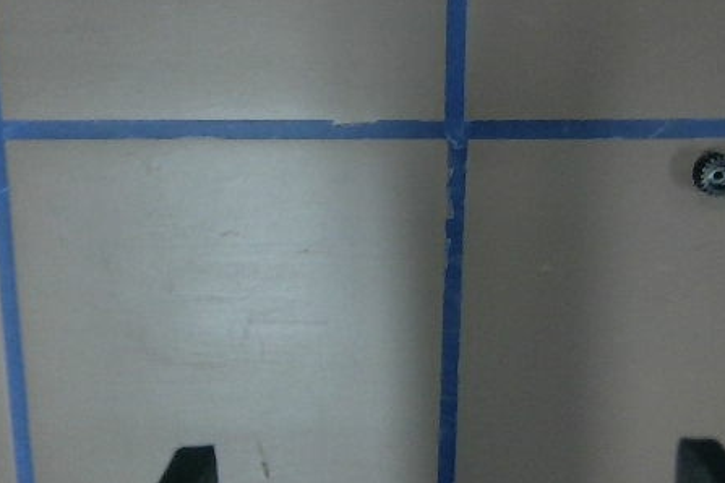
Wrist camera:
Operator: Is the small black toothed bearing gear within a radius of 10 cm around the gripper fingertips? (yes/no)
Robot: No
